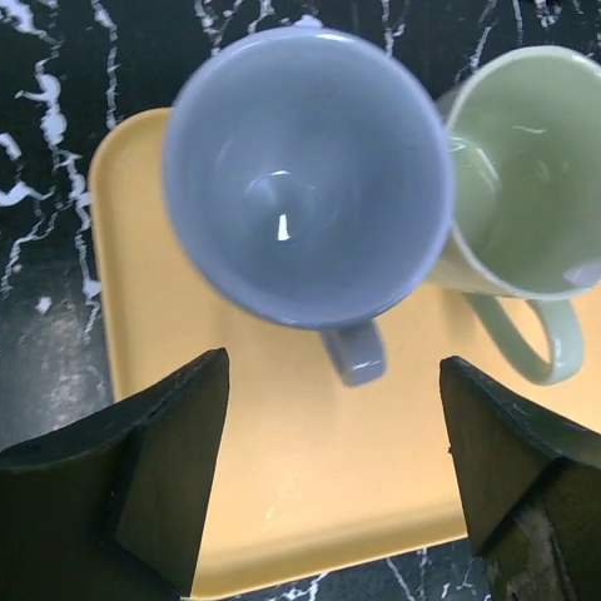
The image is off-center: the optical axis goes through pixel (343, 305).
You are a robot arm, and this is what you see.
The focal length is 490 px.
In mm, how far is the handle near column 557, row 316 from the fingertips along x, y and z, given camera axes x right, y down, z forward? Positive values mean it lies in that axis's positive direction from the fingertips.
(85, -15, 38)

Roughly where is the mug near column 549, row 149 relative to the camera, in mm? Use x right, y down, z forward for the axes and give x, y, z.
(89, -67, 209)

